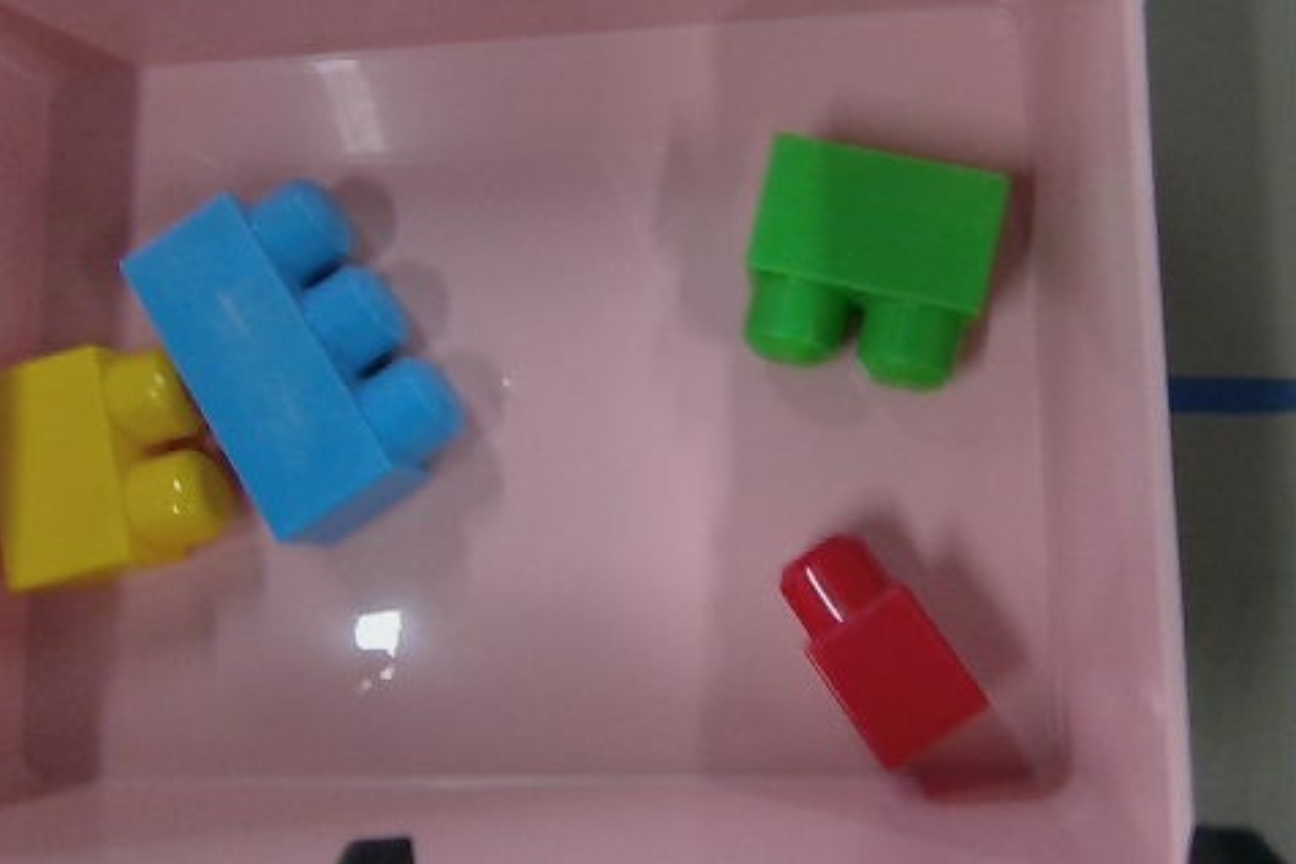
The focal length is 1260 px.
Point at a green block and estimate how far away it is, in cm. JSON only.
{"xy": [873, 232], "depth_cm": 33.0}
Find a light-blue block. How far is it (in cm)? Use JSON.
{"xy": [281, 338], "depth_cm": 34.7}
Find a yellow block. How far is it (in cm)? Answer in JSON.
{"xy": [93, 490], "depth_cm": 35.2}
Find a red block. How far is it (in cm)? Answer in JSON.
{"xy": [897, 677], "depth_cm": 32.1}
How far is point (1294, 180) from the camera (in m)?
0.354
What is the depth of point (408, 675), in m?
0.366
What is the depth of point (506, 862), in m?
0.283
